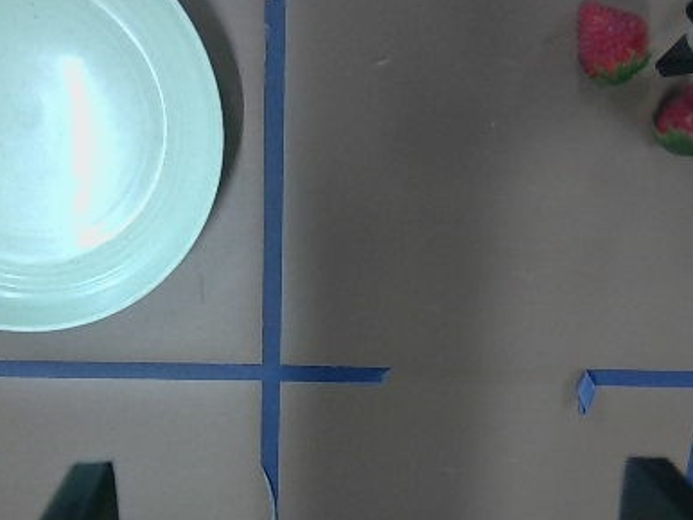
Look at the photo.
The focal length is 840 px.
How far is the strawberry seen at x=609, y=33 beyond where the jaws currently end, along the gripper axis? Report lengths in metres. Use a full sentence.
In the gripper's forward direction, the gap from the tips to the strawberry seen at x=609, y=33 measures 0.240 m.
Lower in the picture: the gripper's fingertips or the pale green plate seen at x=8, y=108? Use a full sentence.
The gripper's fingertips are lower in the picture.
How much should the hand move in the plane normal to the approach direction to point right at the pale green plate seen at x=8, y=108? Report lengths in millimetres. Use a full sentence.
The alignment correction needed for the pale green plate seen at x=8, y=108 in the gripper frame is 160 mm left and 67 mm up.
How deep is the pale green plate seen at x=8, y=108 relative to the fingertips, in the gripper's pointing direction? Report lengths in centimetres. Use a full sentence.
The axial distance from the jaws to the pale green plate seen at x=8, y=108 is 25.7 cm.
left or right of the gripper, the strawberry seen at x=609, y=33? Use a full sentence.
To bring the tool in line with the strawberry seen at x=609, y=33, nudge it right.
